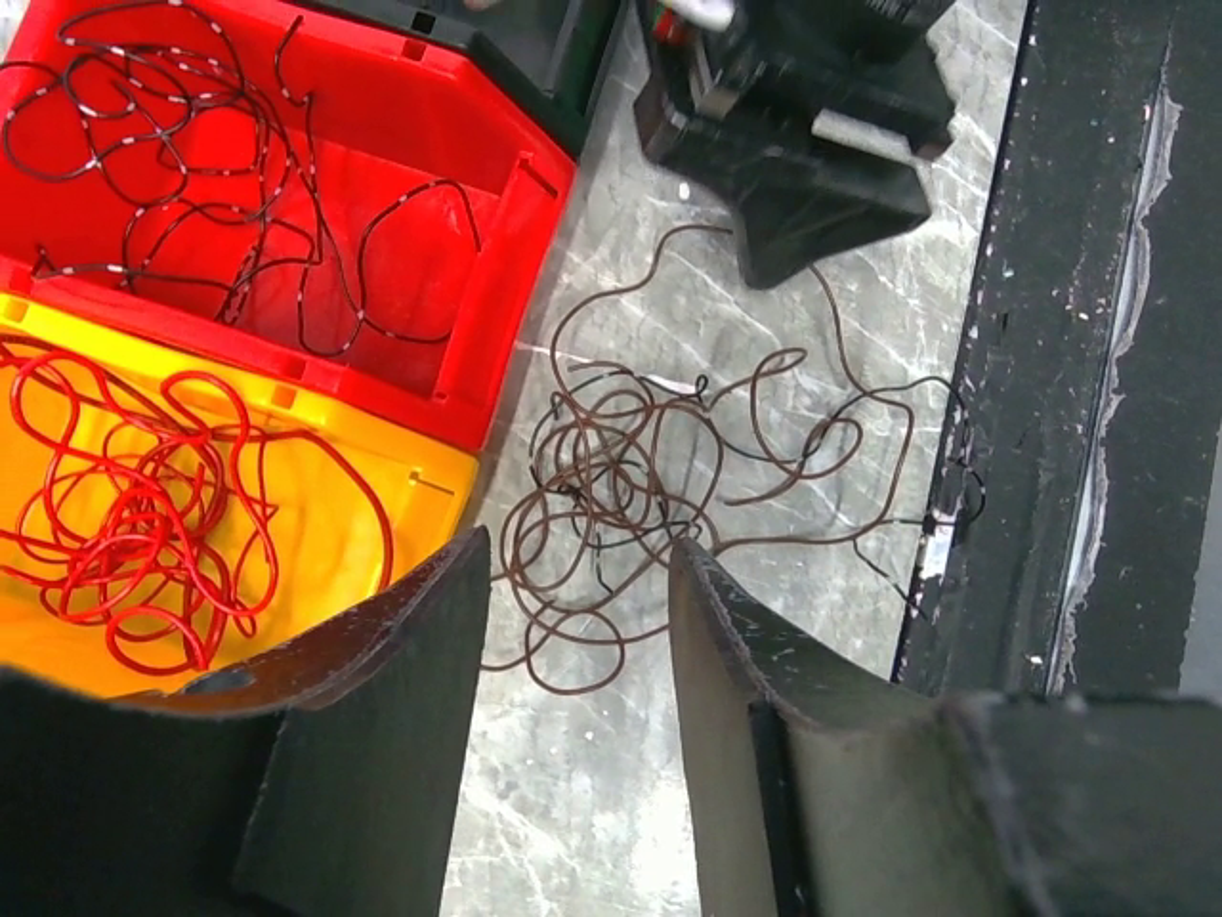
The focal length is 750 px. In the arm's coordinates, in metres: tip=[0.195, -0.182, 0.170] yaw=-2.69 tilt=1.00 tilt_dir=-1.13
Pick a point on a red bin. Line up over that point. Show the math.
Red bin: pixel (506, 249)
Where the gripper would land: (584, 551)
Gap right in the image ~ -0.031 m
Gap up in the image ~ 0.111 m
Image right, in the arm's axes = (cos(yaw), sin(yaw)) = (cos(-2.69), sin(-2.69)) = (-0.900, -0.436)
Image up, in the arm's axes = (-sin(yaw), cos(yaw)) = (0.436, -0.900)
Move = gap right * image right + gap up * image up = -0.031 * (-0.900, -0.436) + 0.111 * (0.436, -0.900) = (0.076, -0.086) m
Goal = tip + move = (0.195, -0.182) + (0.076, -0.086) = (0.271, -0.268) m
Distance to move = sqrt(0.076**2 + (-0.086)**2) = 0.115 m
Lined up to begin with (within 0.02 m)? 0.115 >= 0.02, so no
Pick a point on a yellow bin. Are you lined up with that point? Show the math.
Yellow bin: pixel (411, 478)
Where the gripper would land: (584, 551)
Gap right in the image ~ -0.062 m
Gap up in the image ~ 0.024 m
Image right, in the arm's axes = (cos(yaw), sin(yaw)) = (cos(-2.69), sin(-2.69)) = (-0.900, -0.436)
Image up, in the arm's axes = (-sin(yaw), cos(yaw)) = (0.436, -0.900)
Move = gap right * image right + gap up * image up = -0.062 * (-0.900, -0.436) + 0.024 * (0.436, -0.900) = (0.066, 0.005) m
Goal = tip + move = (0.195, -0.182) + (0.066, 0.005) = (0.261, -0.177) m
Distance to move = sqrt(0.066**2 + 0.005**2) = 0.066 m
Lined up (within 0.02 m)? 0.066 >= 0.02, so no
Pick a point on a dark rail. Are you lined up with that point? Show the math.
Dark rail: pixel (1070, 383)
Where the gripper would land: (584, 551)
Gap right in the image ~ 0.212 m
Gap up in the image ~ 0.076 m
Image right, in the arm's axes = (cos(yaw), sin(yaw)) = (cos(-2.69), sin(-2.69)) = (-0.900, -0.436)
Image up, in the arm's axes = (-sin(yaw), cos(yaw)) = (0.436, -0.900)
Move = gap right * image right + gap up * image up = 0.212 * (-0.900, -0.436) + 0.076 * (0.436, -0.900) = (-0.158, -0.161) m
Goal = tip + move = (0.195, -0.182) + (-0.158, -0.161) = (0.037, -0.343) m
Distance to move = sqrt((-0.158)**2 + (-0.161)**2) = 0.226 m
Lined up (within 0.02 m)? 0.226 >= 0.02, so no
